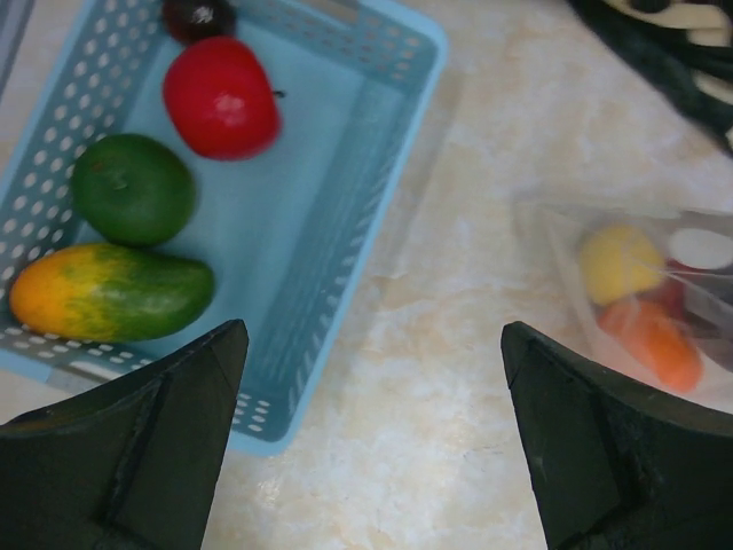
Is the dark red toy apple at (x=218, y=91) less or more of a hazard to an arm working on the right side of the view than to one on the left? less
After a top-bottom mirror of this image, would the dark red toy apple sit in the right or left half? left
